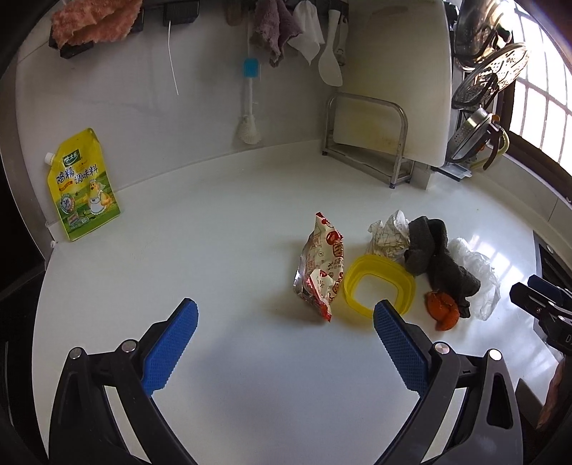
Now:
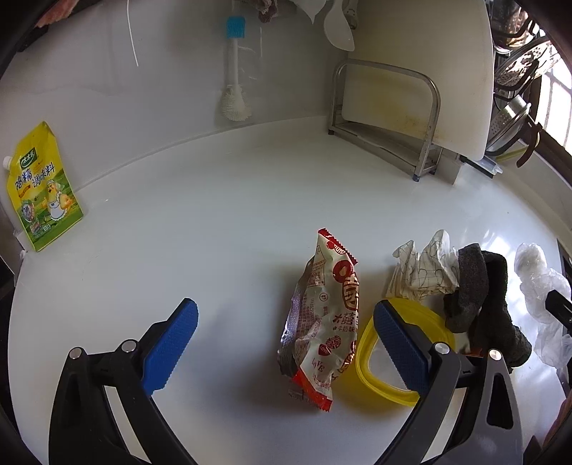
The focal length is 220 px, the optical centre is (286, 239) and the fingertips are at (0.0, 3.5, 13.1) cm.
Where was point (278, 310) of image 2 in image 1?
[288, 268]
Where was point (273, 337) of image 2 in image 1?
[286, 282]
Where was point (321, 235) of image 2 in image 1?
[318, 216]
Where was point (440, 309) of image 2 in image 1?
[402, 261]
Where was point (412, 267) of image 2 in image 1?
[379, 234]
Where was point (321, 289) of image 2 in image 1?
[319, 249]
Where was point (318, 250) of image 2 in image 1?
[316, 226]
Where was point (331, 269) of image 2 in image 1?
[325, 237]
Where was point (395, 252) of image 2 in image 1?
[369, 228]
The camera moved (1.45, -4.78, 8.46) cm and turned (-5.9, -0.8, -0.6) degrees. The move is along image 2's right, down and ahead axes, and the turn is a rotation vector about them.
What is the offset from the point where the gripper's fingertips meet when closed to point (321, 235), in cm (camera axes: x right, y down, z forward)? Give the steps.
Match in image 1: (318, 216)
Lens distortion: small
Without the rotation = (318, 216) rotated by (5.9, 0.8, 0.6) degrees = (322, 193)
Shift in y = 193 − 235 = -42 px
Pixels from centre = 193 − 239 = -46 px
Depth = (focal length × move down − pixels from centre × move ahead) / shift = (220 × (-4.78) − (-46) × 8.46) / (-42) = (-1051.6 − (-389.16)) / (-42) = -662.44 / (-42) = 15.8 cm
Right of the camera = (x − centre x) × depth / focal length = (321 − 286) × 15.8 / 220 = 2.5 cm
Down from the camera = (y − centre y) × depth / focal length = (235 − 239) × 15.8 / 220 = -0.3 cm
Offset = (right, down, depth) − fingertips = (2.5, -0.3, 15.8) − (0.0, 3.5, 13.1) = (2.5, -3.8, 2.7) cm
Between the fingers? no
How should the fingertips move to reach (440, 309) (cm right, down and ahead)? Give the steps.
Match in image 1: (402, 261)
Lens distortion: too large to triangulate
Depth by eye ≈ 14.6 cm
Right of the camera ≈ 13.2 cm
Down from the camera ≈ 6.0 cm
Offset = (right, down, depth) − fingertips = (13.2, 6.0, 14.6) − (0.0, 3.5, 13.1) = (13.2, 2.5, 1.5) cm
Between the fingers? no
